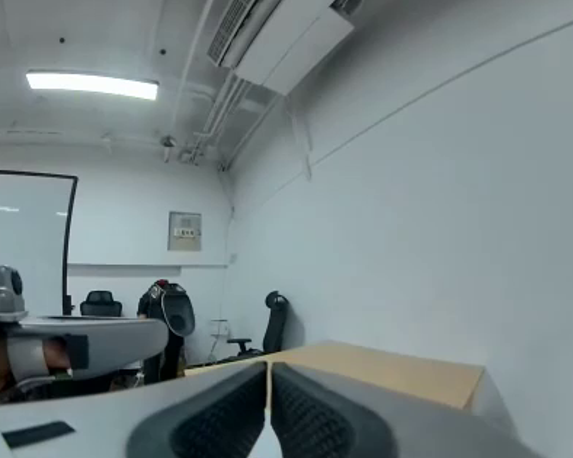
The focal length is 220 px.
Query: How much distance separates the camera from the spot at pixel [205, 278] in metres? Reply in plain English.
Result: Measured from the camera, the spot at pixel [205, 278] is 3.06 m away.
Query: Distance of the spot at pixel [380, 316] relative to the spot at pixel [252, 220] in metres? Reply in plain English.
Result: A string stretched from the spot at pixel [252, 220] to the spot at pixel [380, 316] would measure 1.97 m.
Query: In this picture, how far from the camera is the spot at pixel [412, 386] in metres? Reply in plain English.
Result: The camera's distance to the spot at pixel [412, 386] comes out to 0.68 m.
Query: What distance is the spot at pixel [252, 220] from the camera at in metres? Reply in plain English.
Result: The spot at pixel [252, 220] sits 2.79 m from the camera.
